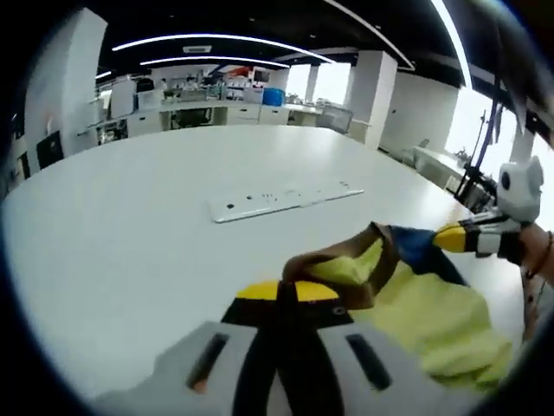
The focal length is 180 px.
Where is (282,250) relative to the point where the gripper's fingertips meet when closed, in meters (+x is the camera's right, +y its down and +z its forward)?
(0.000, 0.000, 0.073)

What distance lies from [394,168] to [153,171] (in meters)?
0.71

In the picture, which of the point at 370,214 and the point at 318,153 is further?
the point at 318,153

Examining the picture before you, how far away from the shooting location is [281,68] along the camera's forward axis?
5.74m

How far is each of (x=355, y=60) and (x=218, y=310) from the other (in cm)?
606.3

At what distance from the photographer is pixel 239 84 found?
4.85 m

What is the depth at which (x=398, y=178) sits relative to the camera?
18.63 inches

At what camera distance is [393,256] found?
5.58 inches

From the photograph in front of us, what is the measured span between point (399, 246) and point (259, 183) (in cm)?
24.0

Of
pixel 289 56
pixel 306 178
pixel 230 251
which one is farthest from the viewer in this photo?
pixel 289 56

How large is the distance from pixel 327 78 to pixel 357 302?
652.2 cm

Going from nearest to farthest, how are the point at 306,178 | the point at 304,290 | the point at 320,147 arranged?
the point at 304,290 → the point at 306,178 → the point at 320,147

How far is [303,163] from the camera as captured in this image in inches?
16.92

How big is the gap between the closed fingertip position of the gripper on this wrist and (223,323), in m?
0.07

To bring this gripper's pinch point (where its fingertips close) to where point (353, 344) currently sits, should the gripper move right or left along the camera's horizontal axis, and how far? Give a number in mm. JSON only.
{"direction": "right", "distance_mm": 30}

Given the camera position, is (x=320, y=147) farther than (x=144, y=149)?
Yes

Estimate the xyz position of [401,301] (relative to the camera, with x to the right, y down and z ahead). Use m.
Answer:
(0.121, 0.101, 0.141)

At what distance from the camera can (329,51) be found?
402.1 centimetres

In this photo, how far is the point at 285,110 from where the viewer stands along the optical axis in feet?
7.03

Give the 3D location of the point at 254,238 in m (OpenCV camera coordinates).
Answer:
(-0.034, 0.040, 0.206)

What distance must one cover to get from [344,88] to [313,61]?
72.59 inches

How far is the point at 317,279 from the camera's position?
0.12 meters

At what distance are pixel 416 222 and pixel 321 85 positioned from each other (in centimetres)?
640.0

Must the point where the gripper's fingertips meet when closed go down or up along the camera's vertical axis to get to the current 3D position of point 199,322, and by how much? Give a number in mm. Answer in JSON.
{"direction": "down", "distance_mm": 46}

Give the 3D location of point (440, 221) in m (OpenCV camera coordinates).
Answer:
(0.356, 0.040, 0.303)

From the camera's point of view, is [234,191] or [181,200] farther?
[234,191]

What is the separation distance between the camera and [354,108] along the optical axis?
383.6cm
